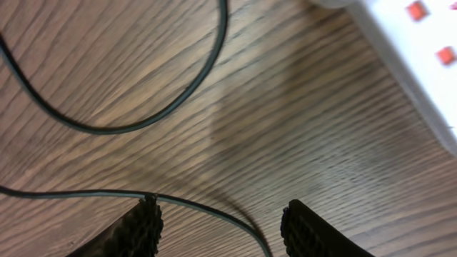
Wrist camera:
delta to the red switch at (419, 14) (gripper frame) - Right 7.5 cm; up 7.4 cm; forward 2.8 cm
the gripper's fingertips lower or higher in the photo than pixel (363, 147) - Lower
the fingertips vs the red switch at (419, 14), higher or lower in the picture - Lower
